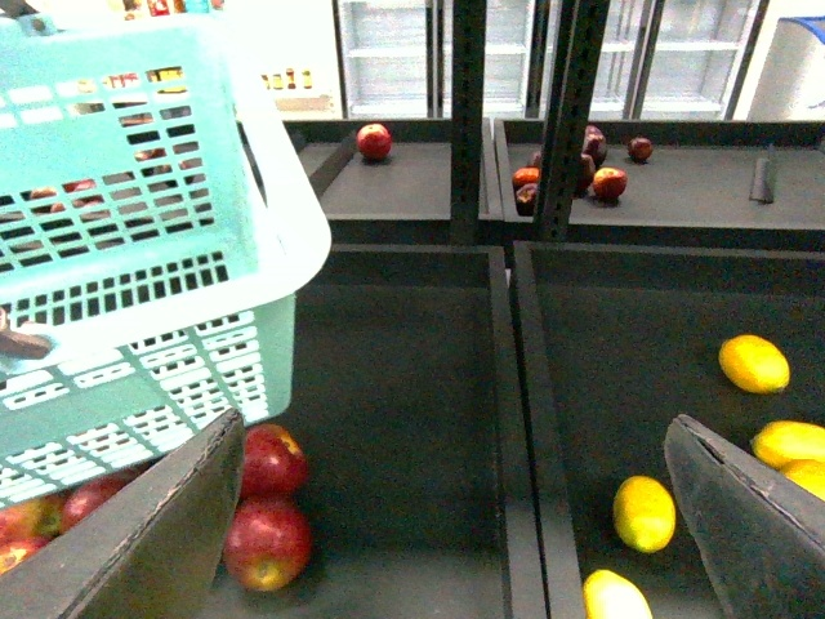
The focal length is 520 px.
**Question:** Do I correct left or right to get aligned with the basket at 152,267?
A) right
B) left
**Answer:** B

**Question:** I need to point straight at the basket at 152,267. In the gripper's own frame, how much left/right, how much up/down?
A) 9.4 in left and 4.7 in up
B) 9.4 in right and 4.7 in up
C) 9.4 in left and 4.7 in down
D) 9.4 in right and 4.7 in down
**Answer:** C

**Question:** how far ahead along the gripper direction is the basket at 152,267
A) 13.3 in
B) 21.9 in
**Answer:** A

